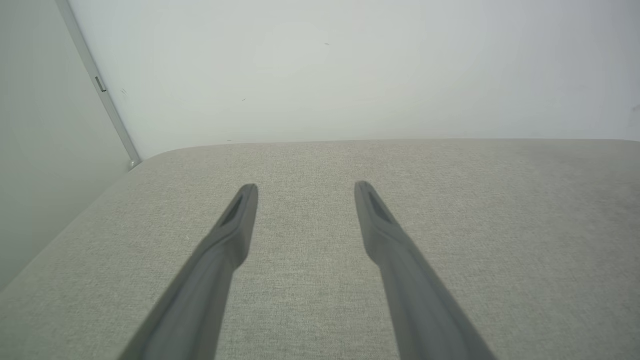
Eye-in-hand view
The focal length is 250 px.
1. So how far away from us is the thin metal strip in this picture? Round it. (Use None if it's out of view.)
59 centimetres.
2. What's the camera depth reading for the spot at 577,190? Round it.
32 centimetres.
